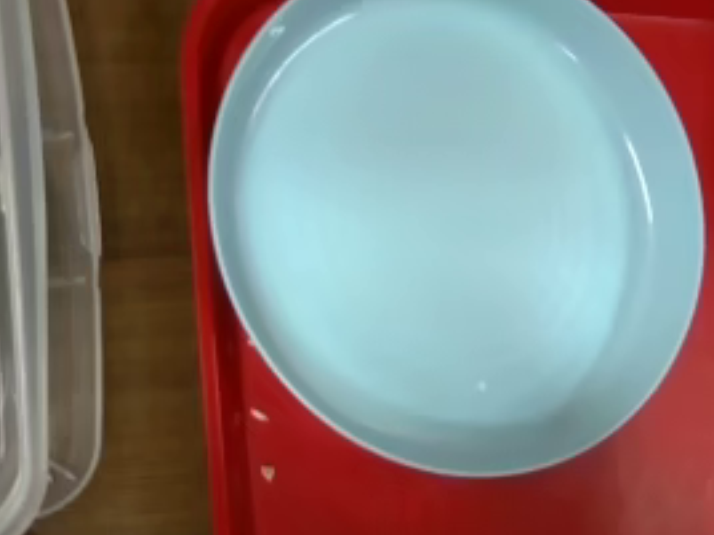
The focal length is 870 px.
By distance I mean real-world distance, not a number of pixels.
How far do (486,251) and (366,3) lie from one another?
0.098m

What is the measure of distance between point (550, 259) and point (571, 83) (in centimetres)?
6.9

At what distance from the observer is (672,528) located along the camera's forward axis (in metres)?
0.323

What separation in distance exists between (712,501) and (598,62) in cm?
17.5

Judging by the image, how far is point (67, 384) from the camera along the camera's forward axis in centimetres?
26.6

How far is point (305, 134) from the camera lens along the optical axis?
0.300 metres

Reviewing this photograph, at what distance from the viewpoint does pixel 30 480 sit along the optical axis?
0.541ft

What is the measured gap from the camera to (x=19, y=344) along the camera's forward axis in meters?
0.171

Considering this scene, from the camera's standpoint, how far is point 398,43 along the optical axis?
0.317m

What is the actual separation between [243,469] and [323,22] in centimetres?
15.5

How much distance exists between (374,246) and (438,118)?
55 millimetres

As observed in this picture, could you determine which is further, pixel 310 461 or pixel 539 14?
pixel 539 14

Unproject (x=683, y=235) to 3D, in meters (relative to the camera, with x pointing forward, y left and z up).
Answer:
(0.326, -0.123, 0.012)

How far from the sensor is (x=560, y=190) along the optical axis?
0.329m

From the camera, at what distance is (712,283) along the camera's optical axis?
347 millimetres

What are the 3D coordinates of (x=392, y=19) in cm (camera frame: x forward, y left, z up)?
(31.6, -1.3, 9.0)

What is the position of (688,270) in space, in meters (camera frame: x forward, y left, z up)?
(0.322, -0.124, -0.001)

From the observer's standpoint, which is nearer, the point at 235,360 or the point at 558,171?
the point at 235,360

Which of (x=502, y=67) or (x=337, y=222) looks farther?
(x=502, y=67)

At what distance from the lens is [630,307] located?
324 millimetres

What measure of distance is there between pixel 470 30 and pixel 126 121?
13.1cm
